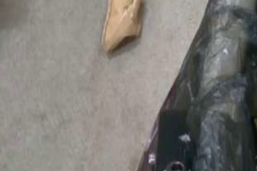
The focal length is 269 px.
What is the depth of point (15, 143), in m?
0.500
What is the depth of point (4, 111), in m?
0.525
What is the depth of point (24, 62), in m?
0.573
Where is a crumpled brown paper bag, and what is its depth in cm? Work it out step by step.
Pixel: (124, 6)
Edge pixels: (108, 4), (142, 10)
Apparent span = √((142 − 108)² + (10 − 4)²) = 35 px
Physical span ≈ 7.6 cm
Depth = focal length × physical span / apparent span = 269 × 7.6 / 35 = 58.4 cm
